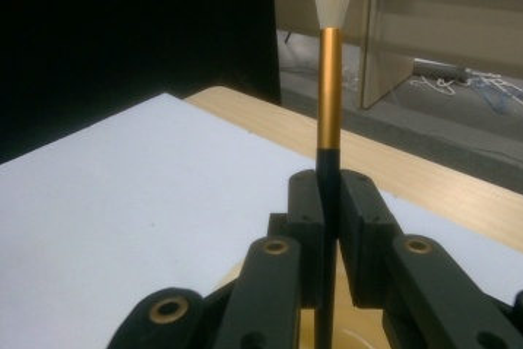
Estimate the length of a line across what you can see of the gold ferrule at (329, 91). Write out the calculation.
Actual size ≈ 3.4 cm
Opposite edges: (328, 148), (331, 28)
Apparent size = √((331 - 328)² + (148 - 28)²) = 120 px
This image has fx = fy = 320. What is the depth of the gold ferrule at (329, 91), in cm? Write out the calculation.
Depth = focal length · actual size / apparent size = 320 · 3.4 / 120 = 9.1 cm
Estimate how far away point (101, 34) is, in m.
0.71
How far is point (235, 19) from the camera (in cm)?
101.8
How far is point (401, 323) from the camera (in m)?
0.07
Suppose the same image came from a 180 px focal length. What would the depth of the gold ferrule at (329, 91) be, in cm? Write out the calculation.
Depth = focal length · actual size / apparent size = 180 · 3.4 / 120 = 5.1 cm
